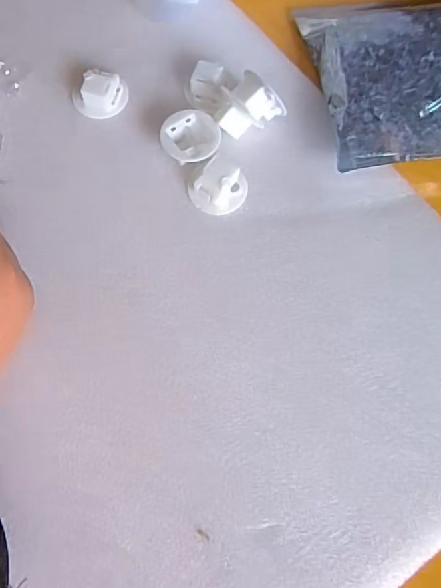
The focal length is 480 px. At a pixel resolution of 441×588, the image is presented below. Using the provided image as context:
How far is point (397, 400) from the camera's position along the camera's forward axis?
252 millimetres

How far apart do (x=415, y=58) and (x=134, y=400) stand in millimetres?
246

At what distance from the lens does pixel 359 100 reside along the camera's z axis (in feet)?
0.922

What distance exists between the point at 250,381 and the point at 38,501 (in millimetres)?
116

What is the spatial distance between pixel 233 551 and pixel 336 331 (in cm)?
11.7

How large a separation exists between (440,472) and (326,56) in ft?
0.777

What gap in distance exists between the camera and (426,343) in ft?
0.855

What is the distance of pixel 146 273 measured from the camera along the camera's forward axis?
0.845 ft

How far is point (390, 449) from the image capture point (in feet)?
0.802

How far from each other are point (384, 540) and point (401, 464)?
3.5 cm

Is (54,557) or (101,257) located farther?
(101,257)

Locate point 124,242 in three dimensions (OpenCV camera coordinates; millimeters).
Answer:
(-54, -29, 261)

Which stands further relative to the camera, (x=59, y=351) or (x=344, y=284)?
(x=344, y=284)

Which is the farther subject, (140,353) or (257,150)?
(257,150)

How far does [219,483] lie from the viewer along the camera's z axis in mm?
232

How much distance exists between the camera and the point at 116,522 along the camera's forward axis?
0.734 ft

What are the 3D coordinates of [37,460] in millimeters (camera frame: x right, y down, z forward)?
(-89, 80, 225)

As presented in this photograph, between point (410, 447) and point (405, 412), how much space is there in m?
0.017

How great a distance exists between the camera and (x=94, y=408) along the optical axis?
23.5cm

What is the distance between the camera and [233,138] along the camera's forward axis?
274 mm

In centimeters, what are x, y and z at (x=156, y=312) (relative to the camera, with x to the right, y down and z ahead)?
(-3.5, 1.0, 25.1)
